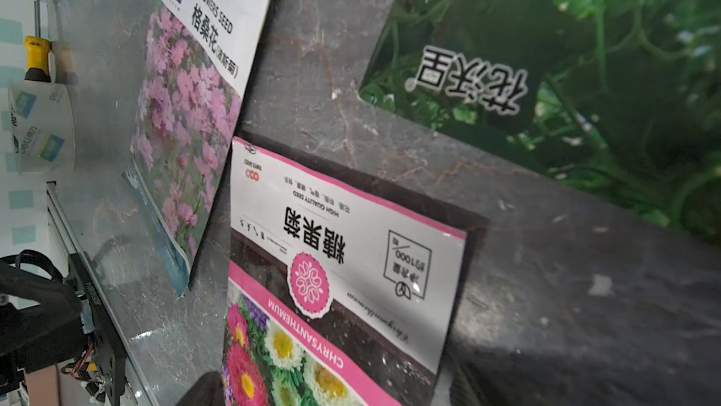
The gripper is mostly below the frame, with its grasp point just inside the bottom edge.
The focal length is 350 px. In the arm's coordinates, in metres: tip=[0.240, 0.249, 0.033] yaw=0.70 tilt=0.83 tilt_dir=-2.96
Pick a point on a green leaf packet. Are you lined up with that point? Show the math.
Green leaf packet: at (633, 56)
Where the gripper would land if lowered straight down: (392, 364)
Error right in the picture: about 0.054 m
Error up in the picture: about 0.078 m
Picture right, in the arm's axes = (cos(yaw), sin(yaw)) = (cos(0.70), sin(0.70)) = (0.765, 0.644)
Picture up, in the arm's axes = (-sin(yaw), cos(yaw)) = (-0.644, 0.765)
Move = error right * picture right + error up * picture up = 0.054 * (0.765, 0.644) + 0.078 * (-0.644, 0.765) = (-0.009, 0.094) m
Goal = tip + move = (0.240, 0.249) + (-0.009, 0.094) = (0.231, 0.343) m
Length of the move = sqrt((-0.009)^2 + 0.094^2) = 0.094 m
Lined up (within 0.02 m)? 0.094 >= 0.02, so no
